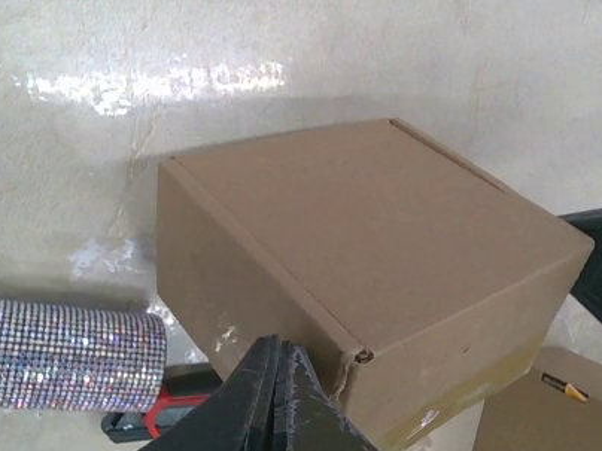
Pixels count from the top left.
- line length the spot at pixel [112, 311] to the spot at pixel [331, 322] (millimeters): 121
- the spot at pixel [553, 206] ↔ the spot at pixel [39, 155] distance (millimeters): 272
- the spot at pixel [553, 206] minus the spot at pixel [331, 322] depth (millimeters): 195
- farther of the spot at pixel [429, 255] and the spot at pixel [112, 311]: spot at pixel [112, 311]
